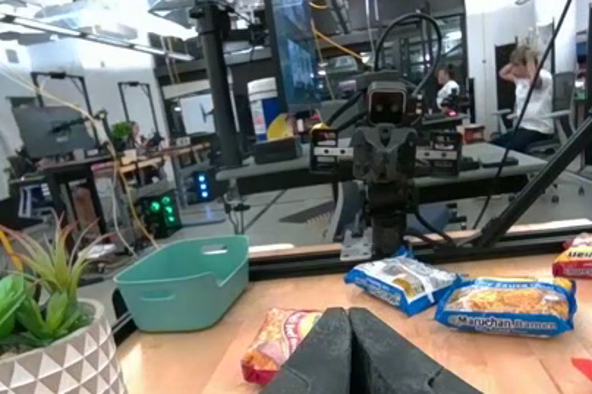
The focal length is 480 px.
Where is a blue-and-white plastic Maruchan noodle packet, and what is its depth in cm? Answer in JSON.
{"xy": [518, 306], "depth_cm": 47.7}
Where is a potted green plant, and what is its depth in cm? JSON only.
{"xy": [9, 343], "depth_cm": 32.9}
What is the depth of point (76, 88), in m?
5.146
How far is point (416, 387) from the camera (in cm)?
6.8
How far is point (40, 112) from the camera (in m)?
4.028
